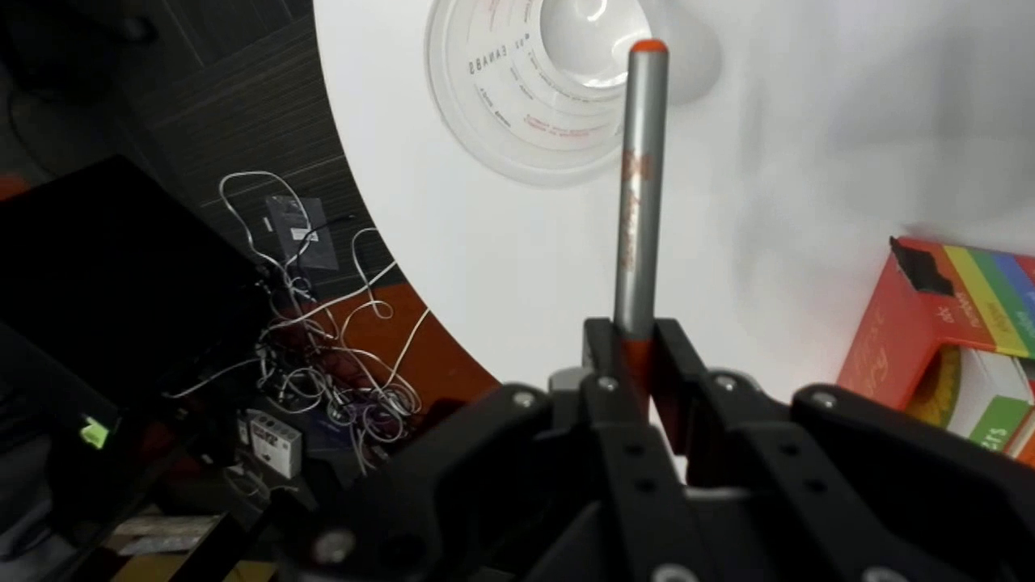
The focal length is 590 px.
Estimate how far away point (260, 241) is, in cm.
166.2
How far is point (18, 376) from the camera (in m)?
1.471
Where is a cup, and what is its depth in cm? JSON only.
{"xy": [502, 104], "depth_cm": 27.7}
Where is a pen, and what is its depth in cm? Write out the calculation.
Location: (642, 193)
Endpoints: (619, 221), (659, 223)
Size in pixels = sqrt((659 - 619)**2 + (223 - 221)**2) = 40 px
Real size ~ 1.1 cm
Depth = focal length * real size / size in pixels = 590 * 1.1 / 40 = 16.2 cm
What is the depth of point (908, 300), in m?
0.276
